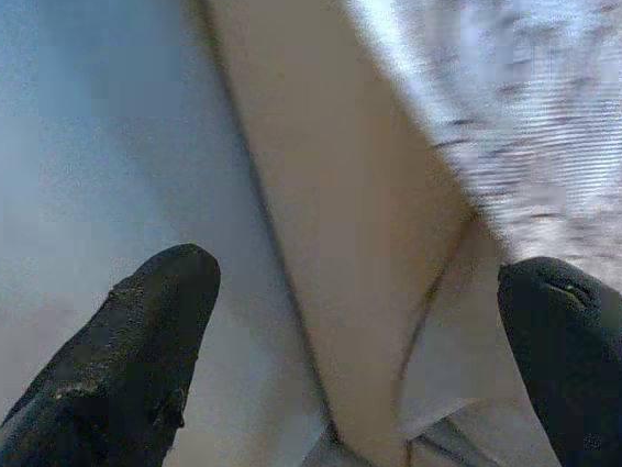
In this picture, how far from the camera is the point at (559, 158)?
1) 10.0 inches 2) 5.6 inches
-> 2)
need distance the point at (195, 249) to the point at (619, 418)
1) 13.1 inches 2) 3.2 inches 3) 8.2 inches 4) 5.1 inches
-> 2)
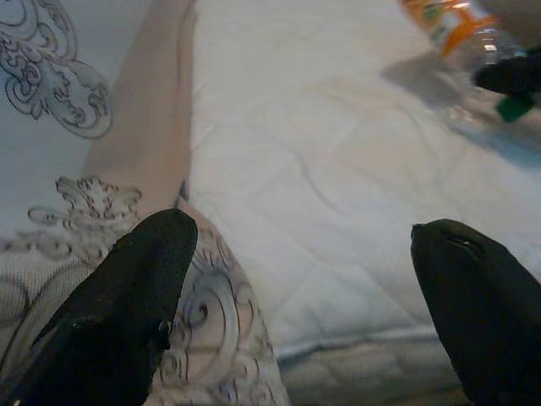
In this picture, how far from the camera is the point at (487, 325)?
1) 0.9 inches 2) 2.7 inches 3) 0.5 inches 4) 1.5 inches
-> 2)
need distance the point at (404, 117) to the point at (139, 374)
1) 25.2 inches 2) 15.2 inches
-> 2)
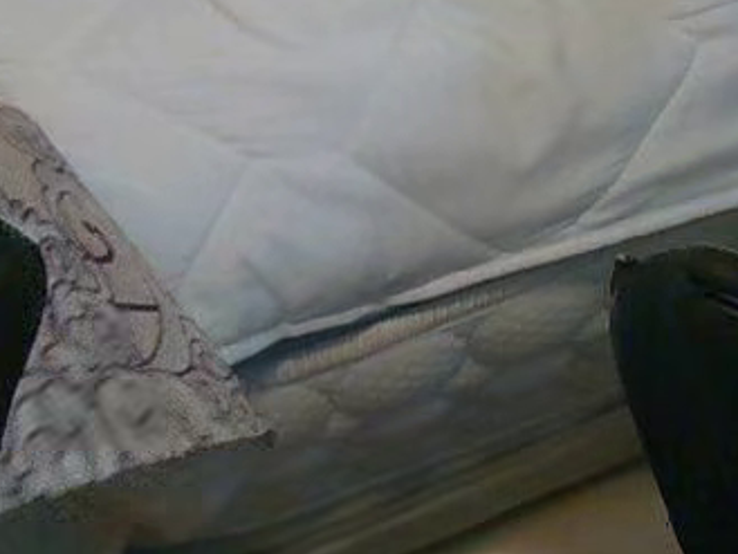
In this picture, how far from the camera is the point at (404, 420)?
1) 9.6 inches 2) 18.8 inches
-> 2)
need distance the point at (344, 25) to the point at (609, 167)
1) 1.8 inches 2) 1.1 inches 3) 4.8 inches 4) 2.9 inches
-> 3)
